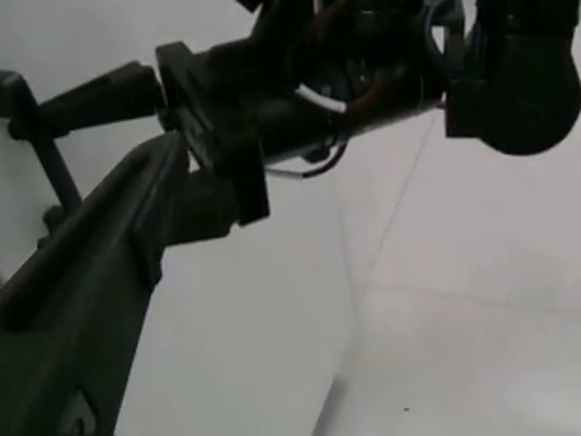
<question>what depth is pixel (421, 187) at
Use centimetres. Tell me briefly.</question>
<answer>Pixel (421, 187) lies at roughly 121.5 centimetres from the camera.</answer>
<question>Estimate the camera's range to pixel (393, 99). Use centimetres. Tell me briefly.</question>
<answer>Looking through the camera, pixel (393, 99) is about 31.2 centimetres away.</answer>
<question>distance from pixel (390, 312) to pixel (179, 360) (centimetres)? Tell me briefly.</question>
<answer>Pixel (179, 360) lies at a distance from pixel (390, 312) of about 56.1 centimetres.</answer>
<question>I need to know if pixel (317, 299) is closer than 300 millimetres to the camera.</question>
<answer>no</answer>
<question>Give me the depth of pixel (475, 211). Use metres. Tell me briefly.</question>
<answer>The z-distance from the camera to pixel (475, 211) is 1.129 metres.</answer>
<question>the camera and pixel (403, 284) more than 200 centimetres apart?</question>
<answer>no</answer>
